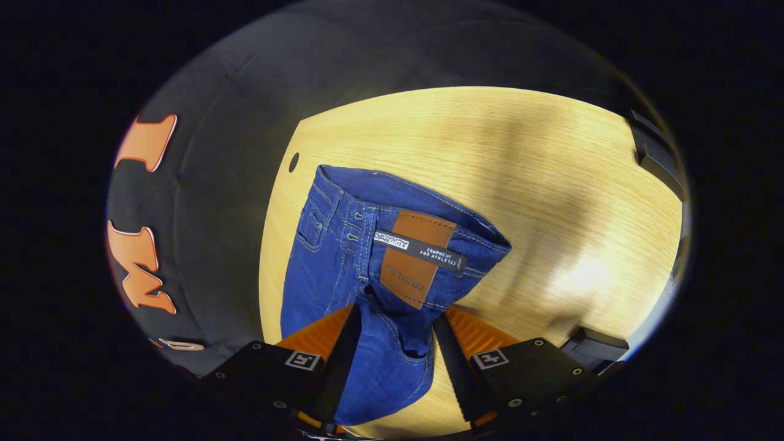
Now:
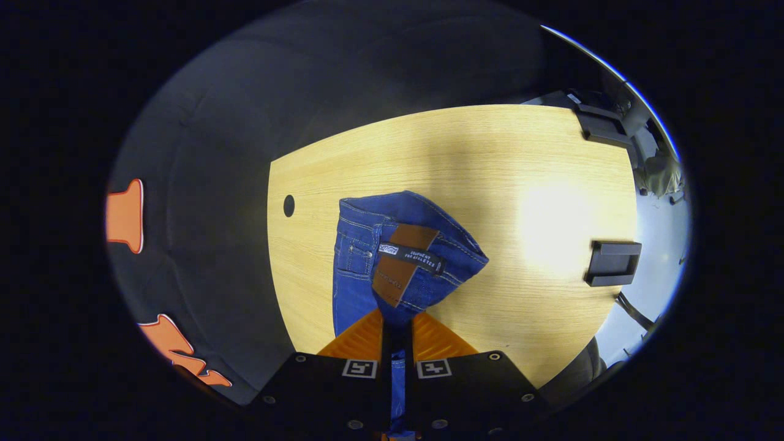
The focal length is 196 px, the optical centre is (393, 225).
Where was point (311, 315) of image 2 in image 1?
[274, 270]
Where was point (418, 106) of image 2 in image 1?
hidden
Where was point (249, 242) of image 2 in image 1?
[253, 187]
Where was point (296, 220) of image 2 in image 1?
[294, 177]
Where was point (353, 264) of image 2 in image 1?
[308, 231]
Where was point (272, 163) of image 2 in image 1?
[301, 121]
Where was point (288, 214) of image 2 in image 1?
[290, 170]
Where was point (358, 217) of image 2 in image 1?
[323, 185]
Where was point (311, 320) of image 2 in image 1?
[274, 277]
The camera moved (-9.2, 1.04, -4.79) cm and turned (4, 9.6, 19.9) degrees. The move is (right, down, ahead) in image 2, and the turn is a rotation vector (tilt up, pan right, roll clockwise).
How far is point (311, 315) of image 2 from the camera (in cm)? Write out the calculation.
Same point in image 1: (274, 270)
Lens distortion: too large to triangulate
Estimated depth: about 38.8 cm
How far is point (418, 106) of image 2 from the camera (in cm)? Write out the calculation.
Same point in image 1: hidden, so can't triangulate
Estimated depth: about 62.3 cm
